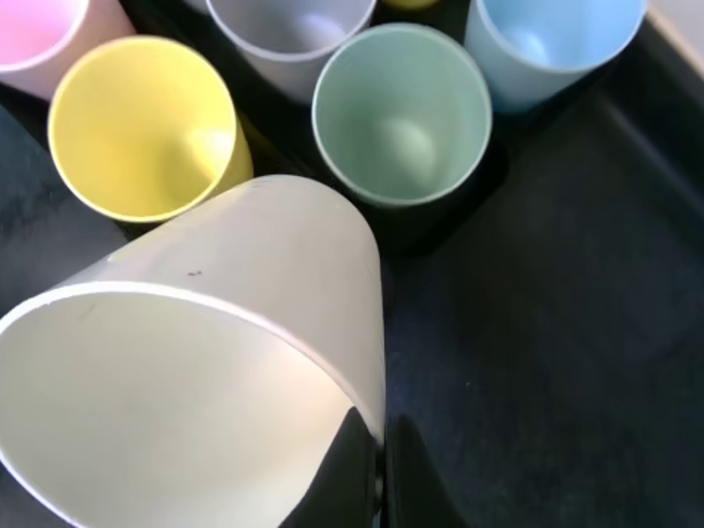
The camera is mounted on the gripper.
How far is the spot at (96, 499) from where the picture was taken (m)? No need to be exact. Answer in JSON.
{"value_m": 0.11}

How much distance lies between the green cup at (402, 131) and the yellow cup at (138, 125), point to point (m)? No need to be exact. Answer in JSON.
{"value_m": 0.13}

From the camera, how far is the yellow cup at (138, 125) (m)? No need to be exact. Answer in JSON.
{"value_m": 0.24}

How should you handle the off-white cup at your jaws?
Grip the rim gently, without squeezing hard.

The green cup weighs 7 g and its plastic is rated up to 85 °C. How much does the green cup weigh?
7 g

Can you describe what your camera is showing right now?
A tilted off-white cup is at my dark gripper's jaws, with several pastel-coloured cups standing behind it on a black surface.

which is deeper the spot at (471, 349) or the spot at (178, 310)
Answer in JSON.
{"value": "spot at (471, 349)"}

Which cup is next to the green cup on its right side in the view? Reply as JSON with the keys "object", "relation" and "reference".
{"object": "light blue cup", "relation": "next to", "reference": "green cup"}

